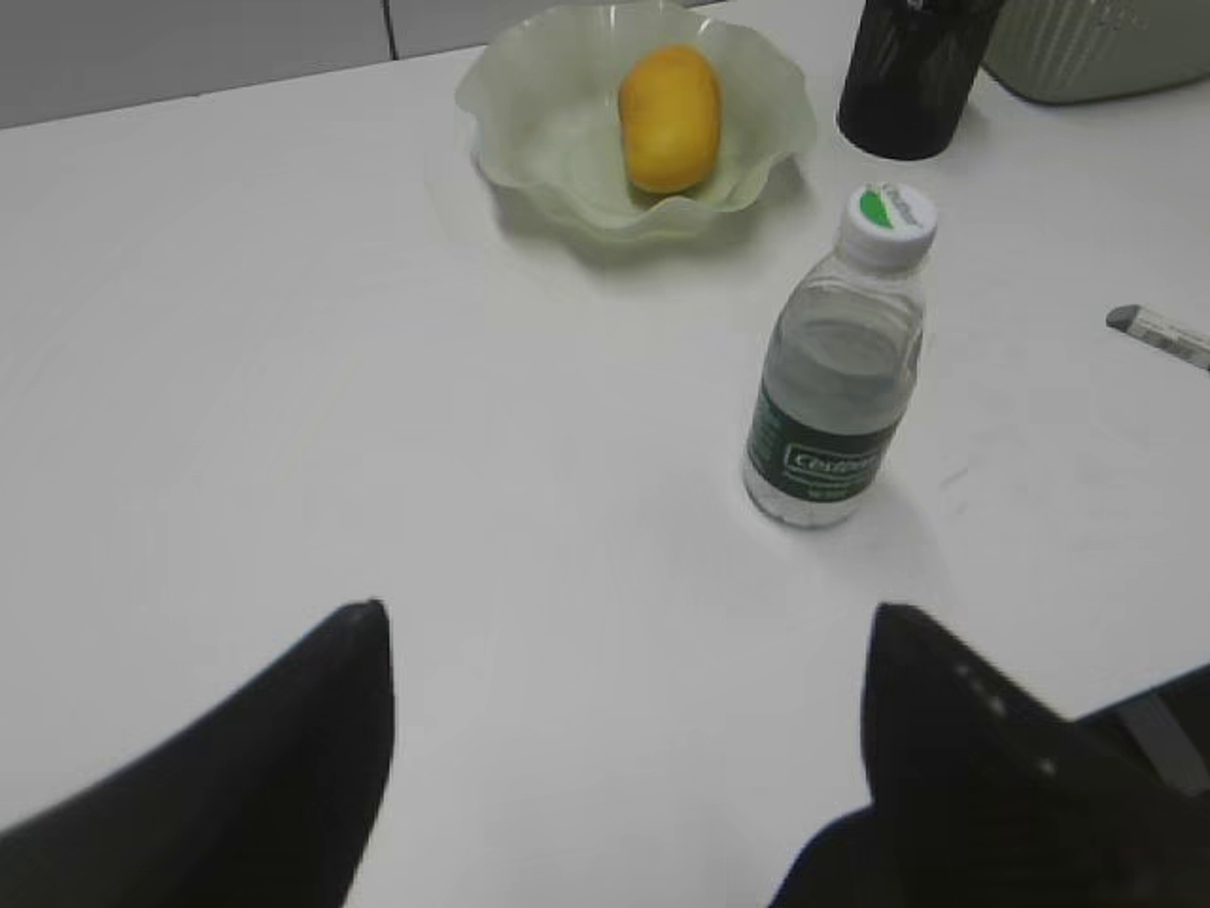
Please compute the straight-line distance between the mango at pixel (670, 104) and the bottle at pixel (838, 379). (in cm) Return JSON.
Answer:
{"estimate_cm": 26.8}
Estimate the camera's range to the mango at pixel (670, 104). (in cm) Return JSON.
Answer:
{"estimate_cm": 55.1}
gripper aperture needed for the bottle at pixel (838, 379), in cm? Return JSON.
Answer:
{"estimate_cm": 5.5}
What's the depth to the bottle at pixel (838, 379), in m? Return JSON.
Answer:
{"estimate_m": 0.350}
